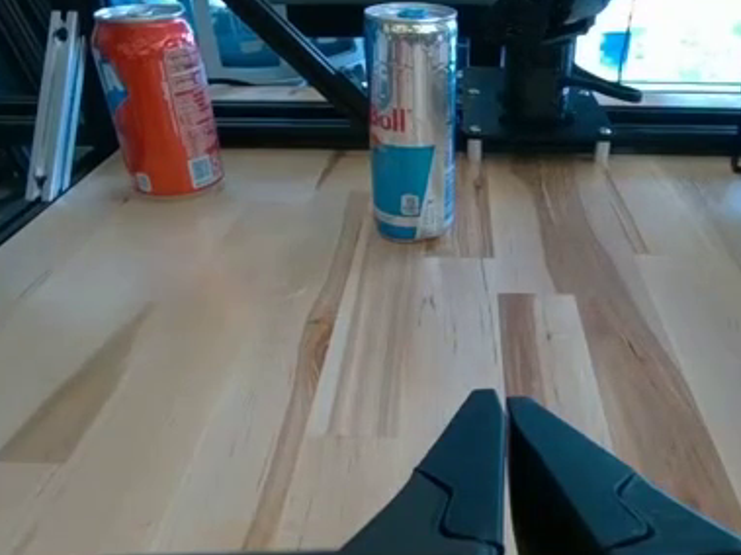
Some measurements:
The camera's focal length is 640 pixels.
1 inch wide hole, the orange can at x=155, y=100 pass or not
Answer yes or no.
no
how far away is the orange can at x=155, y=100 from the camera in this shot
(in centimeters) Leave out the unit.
41.1
